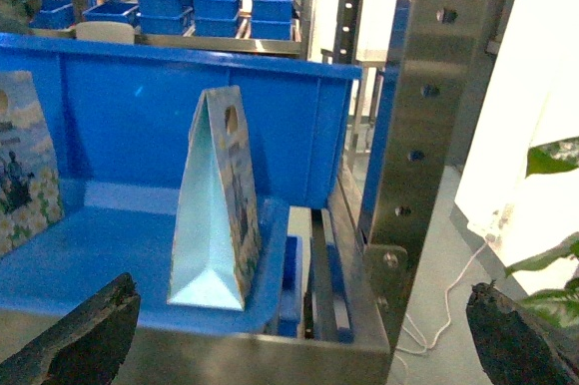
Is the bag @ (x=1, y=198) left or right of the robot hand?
Left, judging by the image.
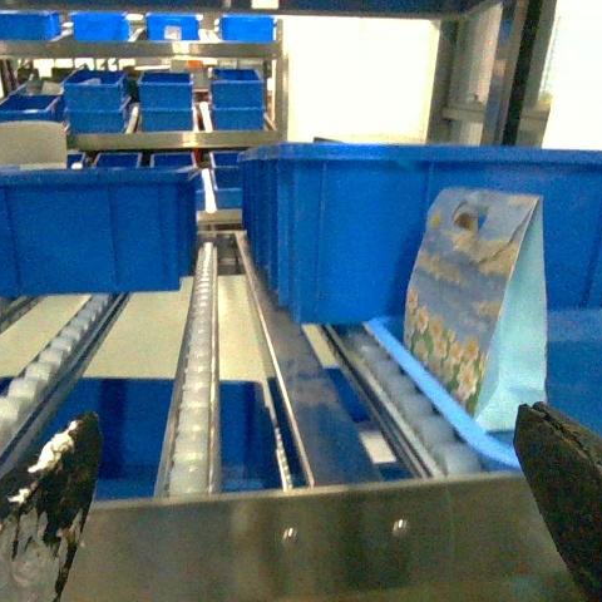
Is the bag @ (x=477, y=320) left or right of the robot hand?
Right, judging by the image.
